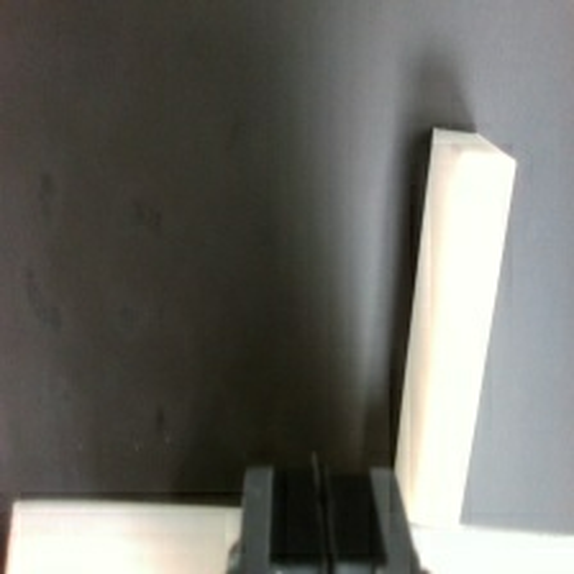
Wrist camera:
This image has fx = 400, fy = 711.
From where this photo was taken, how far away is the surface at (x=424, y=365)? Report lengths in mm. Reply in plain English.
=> About 178 mm from the camera.
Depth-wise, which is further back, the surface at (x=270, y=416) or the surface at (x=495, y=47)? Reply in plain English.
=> The surface at (x=270, y=416), I'd say.
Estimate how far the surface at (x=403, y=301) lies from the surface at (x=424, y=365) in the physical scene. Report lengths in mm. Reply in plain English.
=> Somewhere around 23 mm.
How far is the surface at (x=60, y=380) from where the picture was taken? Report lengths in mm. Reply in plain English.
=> I'd estimate 195 mm.
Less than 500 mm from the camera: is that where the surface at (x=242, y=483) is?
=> yes
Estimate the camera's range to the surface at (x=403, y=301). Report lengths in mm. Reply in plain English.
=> 194 mm from the camera.
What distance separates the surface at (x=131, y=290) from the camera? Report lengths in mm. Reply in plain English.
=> 187 mm or so.
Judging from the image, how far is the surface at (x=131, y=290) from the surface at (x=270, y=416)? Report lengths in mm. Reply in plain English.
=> Best guess: 74 mm.
